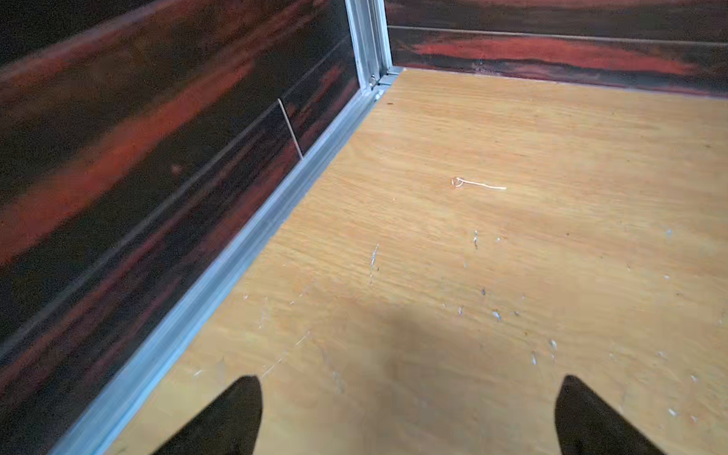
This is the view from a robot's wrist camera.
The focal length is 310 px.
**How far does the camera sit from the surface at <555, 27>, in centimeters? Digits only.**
33.8

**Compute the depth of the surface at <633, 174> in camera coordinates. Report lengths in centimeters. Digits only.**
24.5

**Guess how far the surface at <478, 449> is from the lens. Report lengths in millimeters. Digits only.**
159

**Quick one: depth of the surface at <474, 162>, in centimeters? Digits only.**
29.1

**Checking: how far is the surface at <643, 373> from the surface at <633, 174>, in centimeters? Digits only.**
16.9

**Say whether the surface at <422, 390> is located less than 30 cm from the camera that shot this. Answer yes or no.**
Yes

